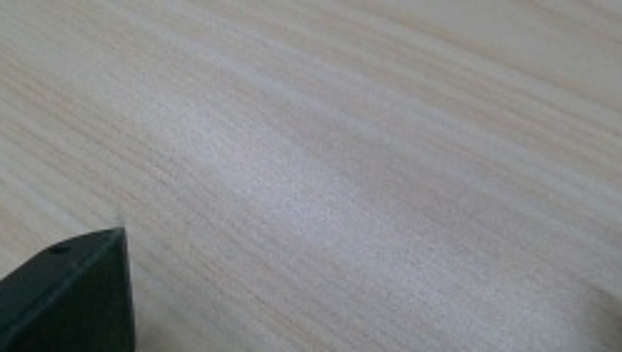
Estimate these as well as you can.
In camera coordinates, the spot at pixel (x=563, y=288) has a depth of 10 cm.
The spot at pixel (x=313, y=131) sits 12 cm from the camera.
Measured from the camera, the farther of the spot at pixel (x=78, y=71) and the spot at pixel (x=555, y=255) is the spot at pixel (x=78, y=71).
